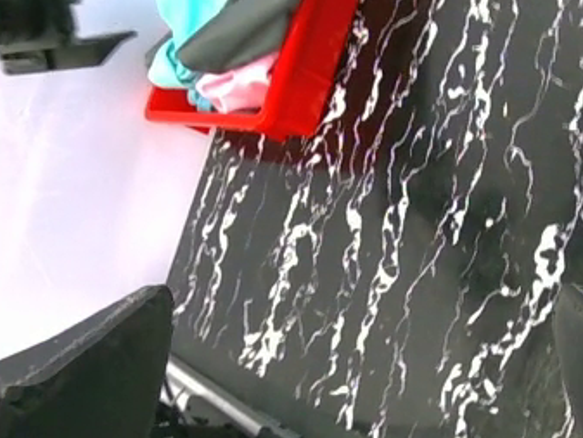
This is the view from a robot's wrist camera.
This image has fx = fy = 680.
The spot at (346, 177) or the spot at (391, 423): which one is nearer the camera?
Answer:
The spot at (391, 423)
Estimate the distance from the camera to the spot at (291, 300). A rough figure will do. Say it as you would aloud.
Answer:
Sixty-eight centimetres
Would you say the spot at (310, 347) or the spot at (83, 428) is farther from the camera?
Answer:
The spot at (310, 347)
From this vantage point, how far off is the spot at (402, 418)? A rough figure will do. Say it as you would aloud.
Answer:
Fifty-three centimetres
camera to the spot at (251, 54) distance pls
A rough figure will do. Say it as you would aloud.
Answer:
Sixty-six centimetres
